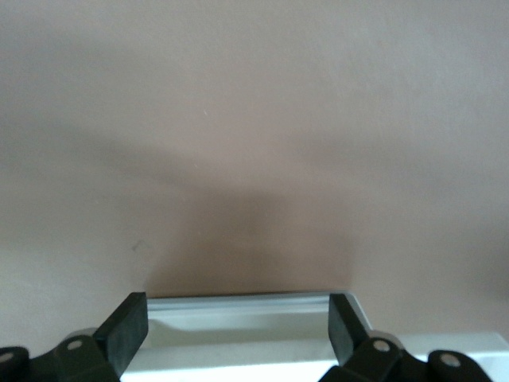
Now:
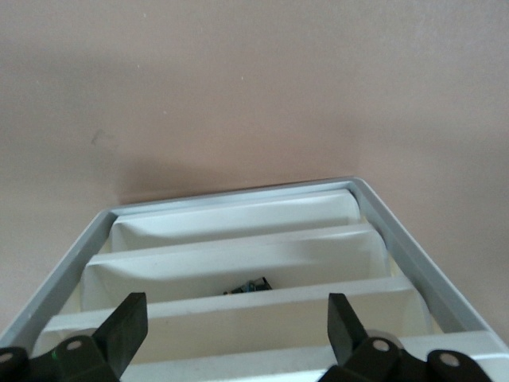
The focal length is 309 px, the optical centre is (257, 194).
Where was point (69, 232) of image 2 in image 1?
[96, 316]
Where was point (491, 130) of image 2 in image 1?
[457, 264]
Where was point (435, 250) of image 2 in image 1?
hidden
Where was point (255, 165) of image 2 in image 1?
[268, 276]
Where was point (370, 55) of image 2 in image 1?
[368, 207]
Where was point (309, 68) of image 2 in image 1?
[321, 212]
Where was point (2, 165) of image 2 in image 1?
[50, 260]
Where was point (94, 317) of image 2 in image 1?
out of view
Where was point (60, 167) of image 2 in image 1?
[100, 265]
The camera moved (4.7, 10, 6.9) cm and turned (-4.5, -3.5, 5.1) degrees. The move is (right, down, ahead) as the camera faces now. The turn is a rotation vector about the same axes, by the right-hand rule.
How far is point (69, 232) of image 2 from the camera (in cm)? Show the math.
In image 1: (96, 316)
Lens distortion: small
Corrected for the turn = (96, 316) rotated by (4.5, 3.5, -5.1) degrees = (133, 298)
Disparity in y = 298 − 232 = 66 px
Pixels from centre = 298 − 194 = 104 px
Depth = (focal length × move down − pixels from centre × move ahead) / disparity = (309 × 10 − 104 × 6.9) / 66 = (3090 − 717.6) / 66 = 2372.4 / 66 = 35.9 cm
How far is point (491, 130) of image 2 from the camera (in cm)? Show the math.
In image 1: (457, 264)
Lens distortion: small
Corrected for the turn = (457, 264) rotated by (4.5, 3.5, -5.1) degrees = (487, 222)
Disparity in y = 222 − 130 = 92 px
Pixels from centre = 222 − 194 = 28 px
Depth = (focal length × move down − pixels from centre × move ahead) / disparity = (309 × 10 − 28 × 6.9) / 92 = (3090 − 193.2) / 92 = 2896.8 / 92 = 31.5 cm
